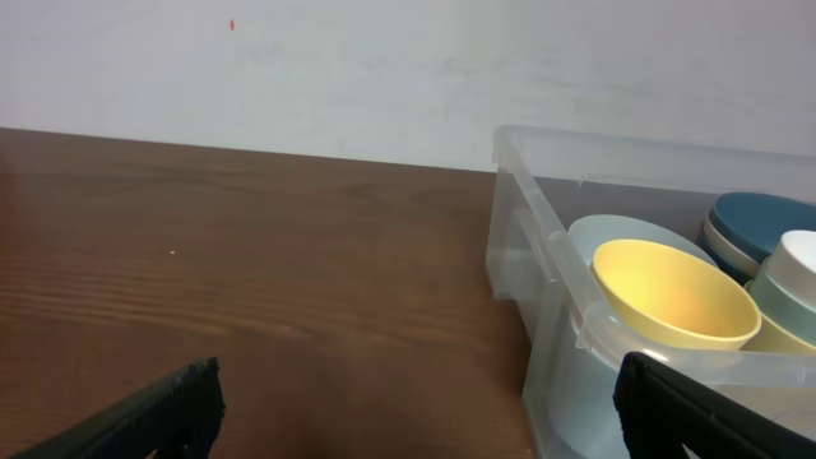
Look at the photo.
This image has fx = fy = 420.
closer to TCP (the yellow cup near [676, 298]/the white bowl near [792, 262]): yellow cup
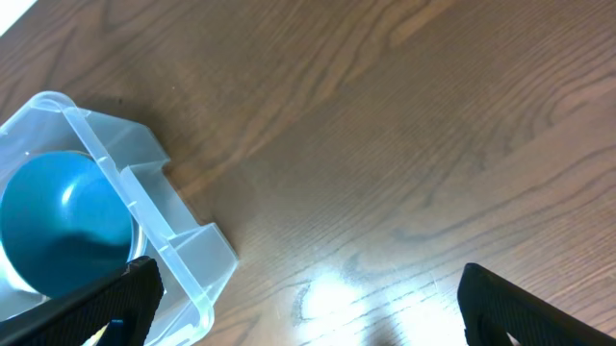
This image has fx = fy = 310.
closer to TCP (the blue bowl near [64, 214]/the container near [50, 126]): container
